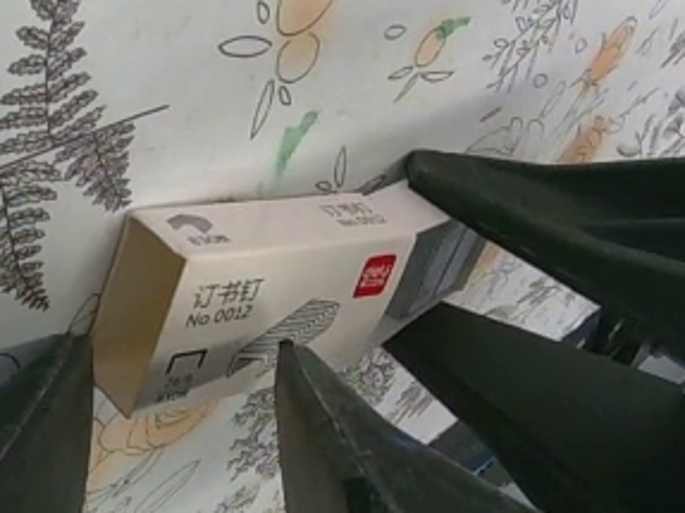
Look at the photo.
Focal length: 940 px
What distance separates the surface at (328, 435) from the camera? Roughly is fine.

10 centimetres

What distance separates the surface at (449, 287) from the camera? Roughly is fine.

21 centimetres

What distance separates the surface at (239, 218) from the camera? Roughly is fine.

15 centimetres

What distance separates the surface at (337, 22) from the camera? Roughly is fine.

15 centimetres

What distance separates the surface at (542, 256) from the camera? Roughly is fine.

18 centimetres

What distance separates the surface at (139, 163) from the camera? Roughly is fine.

13 centimetres

